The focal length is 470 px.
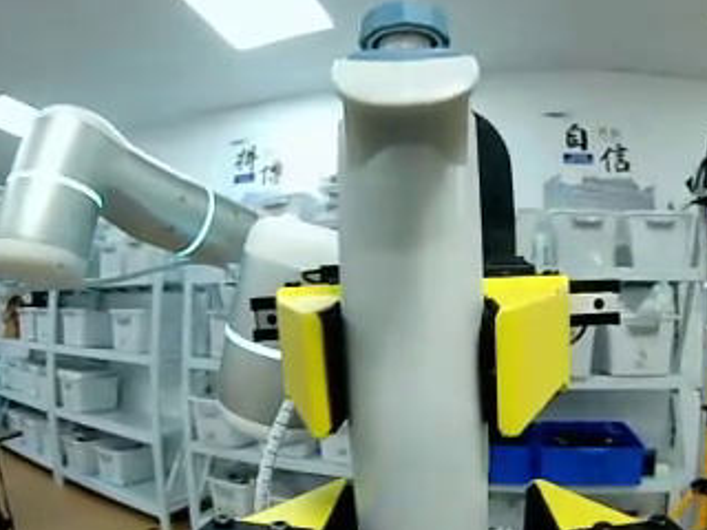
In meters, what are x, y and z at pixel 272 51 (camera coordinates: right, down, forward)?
(-0.504, -1.219, 2.465)

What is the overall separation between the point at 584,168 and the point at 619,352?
1.11 metres

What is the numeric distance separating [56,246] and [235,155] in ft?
8.97

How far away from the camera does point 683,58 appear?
6.211 feet

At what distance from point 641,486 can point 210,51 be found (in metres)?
3.03

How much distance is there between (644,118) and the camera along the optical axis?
6.908 feet

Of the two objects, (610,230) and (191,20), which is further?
(191,20)

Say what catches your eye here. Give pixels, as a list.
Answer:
- pipette [416, 422]

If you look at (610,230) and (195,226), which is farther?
(610,230)

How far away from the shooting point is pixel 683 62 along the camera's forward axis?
6.342 feet

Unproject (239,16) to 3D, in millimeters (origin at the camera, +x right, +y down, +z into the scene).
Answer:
(-624, -1254, 2083)

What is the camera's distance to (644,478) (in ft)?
4.62

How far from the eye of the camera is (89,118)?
1.441 feet

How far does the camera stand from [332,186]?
2074 mm

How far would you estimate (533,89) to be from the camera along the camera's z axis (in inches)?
92.74

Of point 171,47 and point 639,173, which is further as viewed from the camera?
point 171,47

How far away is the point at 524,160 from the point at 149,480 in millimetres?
2956

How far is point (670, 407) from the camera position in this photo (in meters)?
1.78
